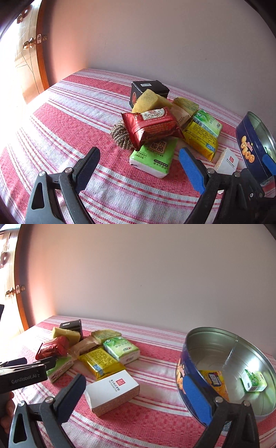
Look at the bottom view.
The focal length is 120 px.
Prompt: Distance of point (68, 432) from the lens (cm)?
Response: 9.7

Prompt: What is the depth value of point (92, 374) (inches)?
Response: 7.9

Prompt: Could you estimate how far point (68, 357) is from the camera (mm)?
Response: 201

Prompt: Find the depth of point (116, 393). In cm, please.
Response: 14.1

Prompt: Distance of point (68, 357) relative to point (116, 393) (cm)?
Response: 13.2

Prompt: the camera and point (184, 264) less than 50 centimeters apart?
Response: Yep.

